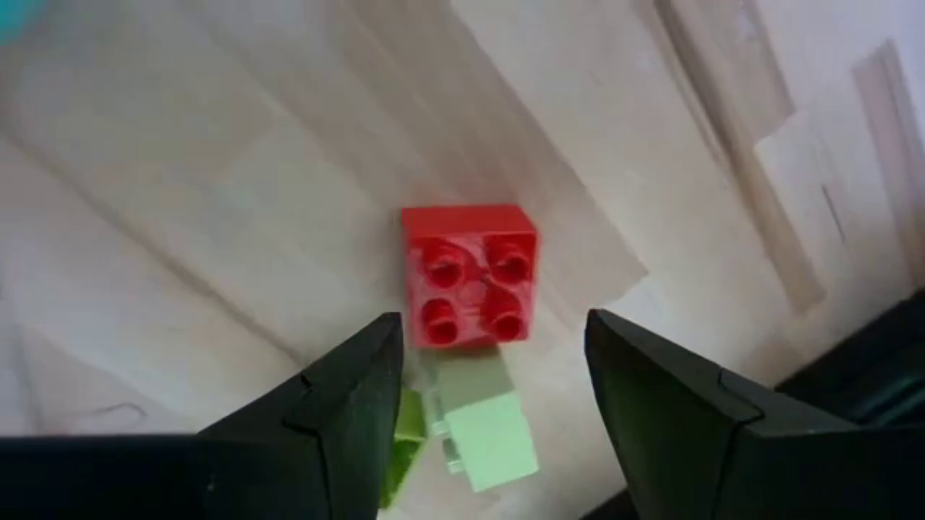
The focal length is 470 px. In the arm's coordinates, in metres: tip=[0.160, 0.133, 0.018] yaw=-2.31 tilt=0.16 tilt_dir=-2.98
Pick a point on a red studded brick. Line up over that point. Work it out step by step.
Red studded brick: pixel (473, 275)
Spot straight below the gripper: (500, 324)
Offset right in the picture ≈ -0.007 m
Offset up in the picture ≈ 0.012 m
Picture right, in the arm's axes = (cos(yaw), sin(yaw)) = (cos(-2.31), sin(-2.31)) = (-0.674, -0.739)
Picture up, in the arm's axes = (-sin(yaw), cos(yaw)) = (0.739, -0.674)
Move = offset right * picture right + offset up * picture up = -0.007 * (-0.674, -0.739) + 0.012 * (0.739, -0.674) = (0.014, -0.003) m
Target = tip + move = (0.160, 0.133) + (0.014, -0.003) = (0.174, 0.130) m
Distance to move = sqrt(0.014^2 + (-0.003)^2) = 0.014 m
Lined up before moving (within 0.02 m)? 0.014 < 0.02, so yes
